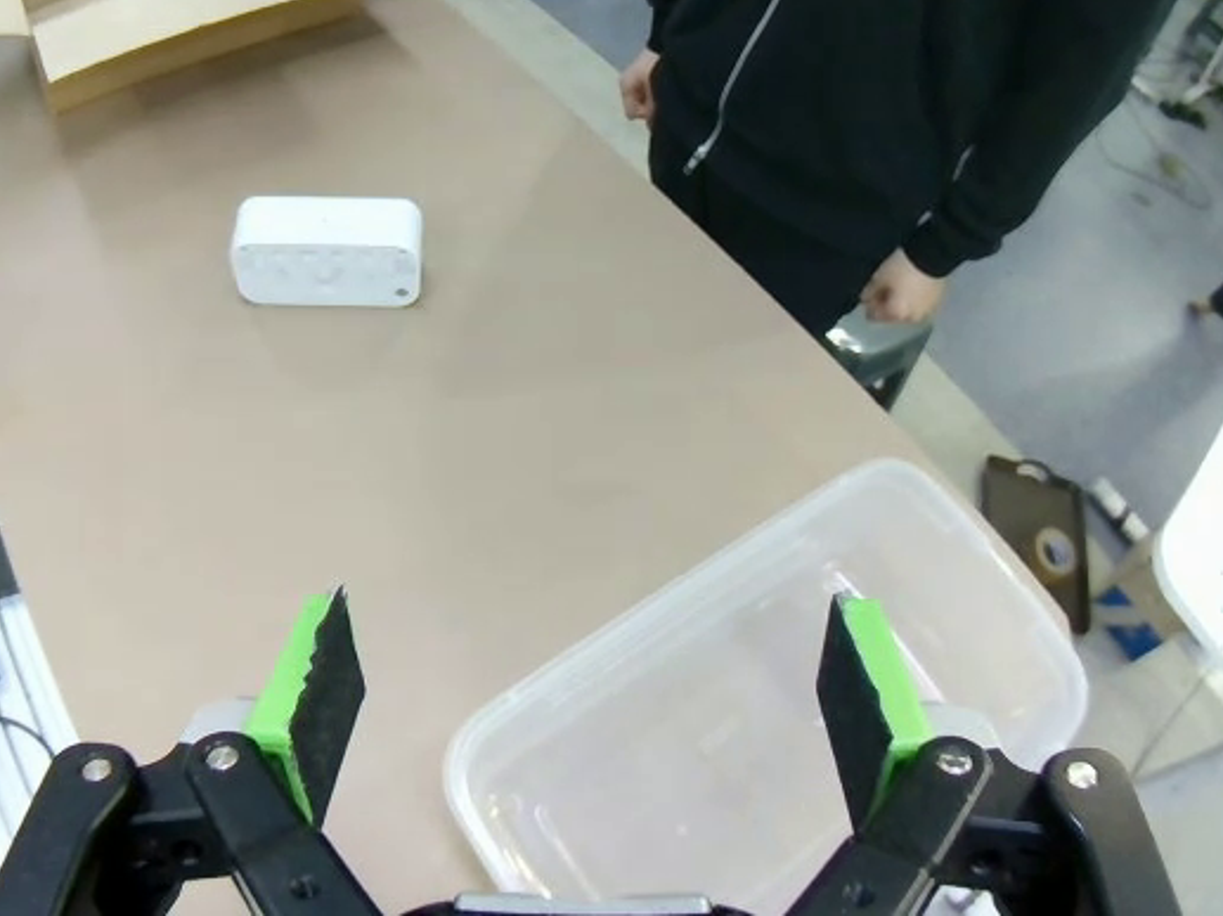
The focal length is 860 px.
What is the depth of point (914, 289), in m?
0.823
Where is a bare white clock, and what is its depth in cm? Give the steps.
Position in the image: (329, 249)
Edges: (230, 252), (422, 252)
Size in pixels = 422 - 230 = 192 px
Physical size ≈ 13.7 cm
Depth = focal length * physical size / size in pixels = 860 * 13.7 / 192 = 61.4 cm
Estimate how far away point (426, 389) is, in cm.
59.7
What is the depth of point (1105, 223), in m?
2.433
